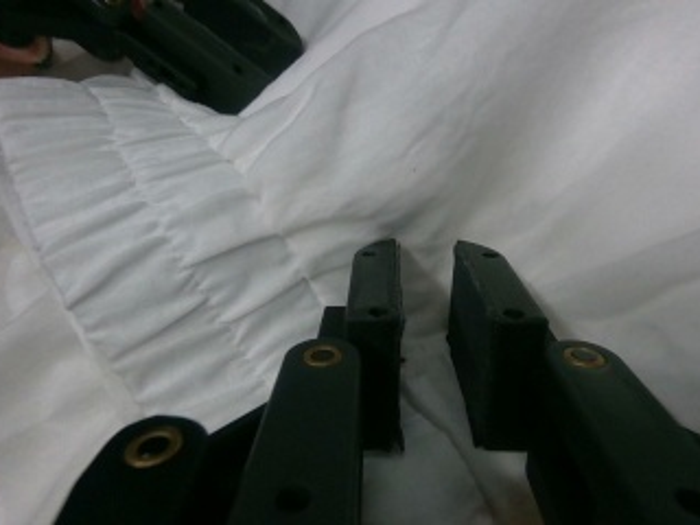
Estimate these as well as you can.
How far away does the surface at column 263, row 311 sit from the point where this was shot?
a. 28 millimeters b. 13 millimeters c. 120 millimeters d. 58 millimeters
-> c
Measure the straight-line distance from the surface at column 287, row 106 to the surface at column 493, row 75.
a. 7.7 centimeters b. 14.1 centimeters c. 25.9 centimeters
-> a
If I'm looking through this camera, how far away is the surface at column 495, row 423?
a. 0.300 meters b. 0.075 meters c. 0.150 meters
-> b
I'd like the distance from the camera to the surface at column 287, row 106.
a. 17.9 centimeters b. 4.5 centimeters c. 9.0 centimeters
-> a
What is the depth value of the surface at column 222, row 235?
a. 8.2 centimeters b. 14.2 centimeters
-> b
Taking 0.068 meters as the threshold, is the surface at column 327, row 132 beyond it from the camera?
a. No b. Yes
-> b
